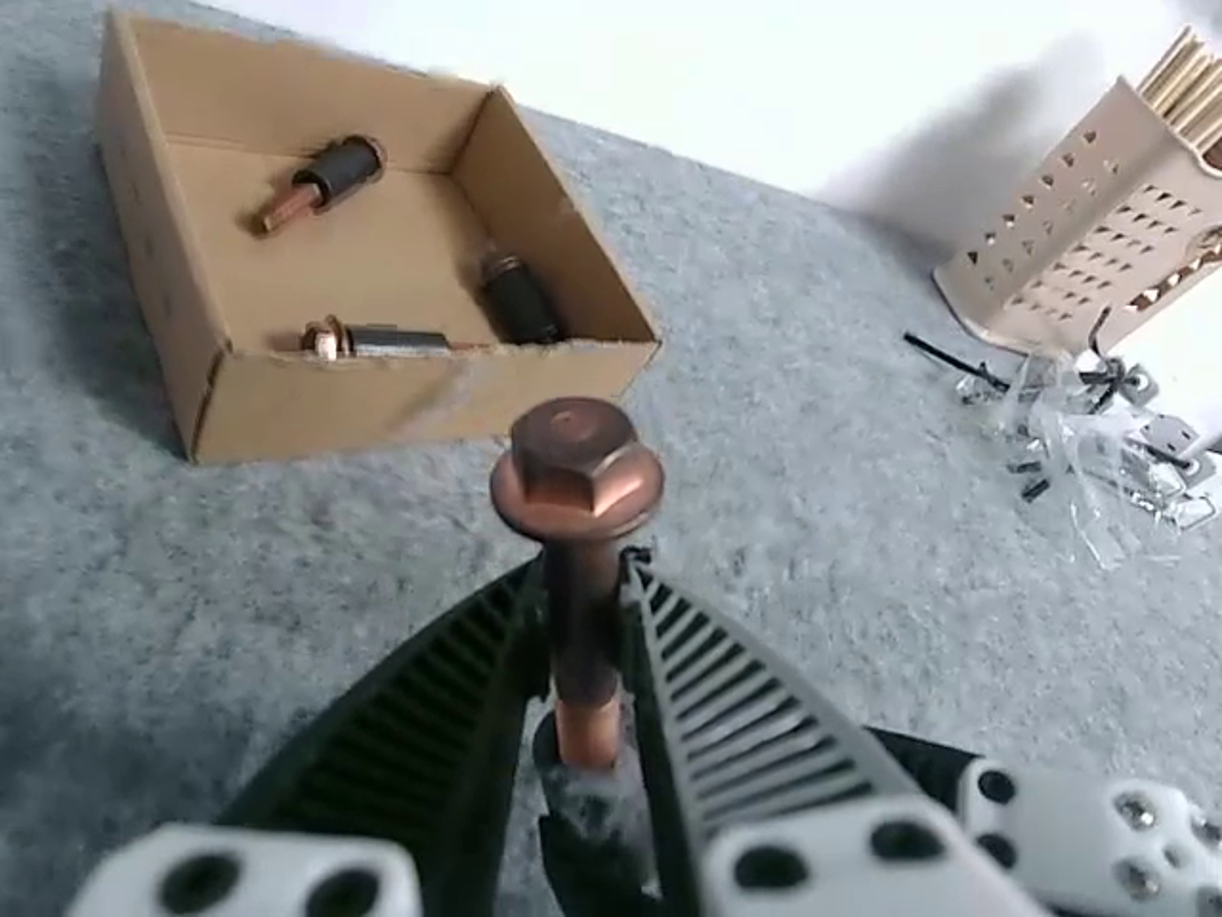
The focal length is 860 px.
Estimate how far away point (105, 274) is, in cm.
27.0
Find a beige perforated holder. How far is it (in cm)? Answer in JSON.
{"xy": [1096, 230], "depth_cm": 52.5}
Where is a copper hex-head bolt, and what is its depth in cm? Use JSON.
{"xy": [575, 503], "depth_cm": 9.9}
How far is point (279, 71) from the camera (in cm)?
31.6
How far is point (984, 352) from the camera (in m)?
0.566
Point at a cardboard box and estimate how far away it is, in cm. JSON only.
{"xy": [392, 405], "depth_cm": 26.0}
